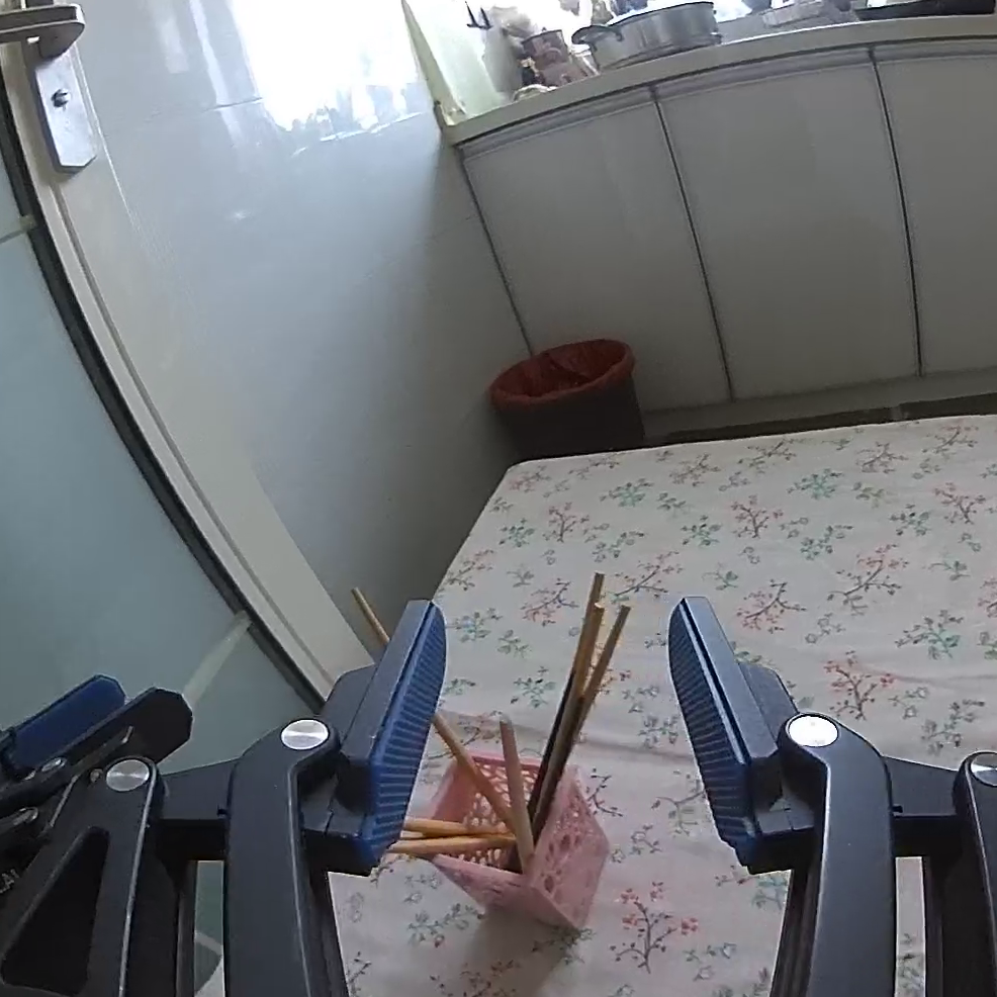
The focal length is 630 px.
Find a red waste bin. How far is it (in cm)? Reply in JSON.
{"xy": [569, 399], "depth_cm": 100.0}
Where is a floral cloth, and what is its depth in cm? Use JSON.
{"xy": [901, 568], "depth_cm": 45.6}
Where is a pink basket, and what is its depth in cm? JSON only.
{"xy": [553, 893], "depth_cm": 27.4}
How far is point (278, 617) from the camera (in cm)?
48.9
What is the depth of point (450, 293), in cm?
104.5
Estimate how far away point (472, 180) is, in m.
1.130
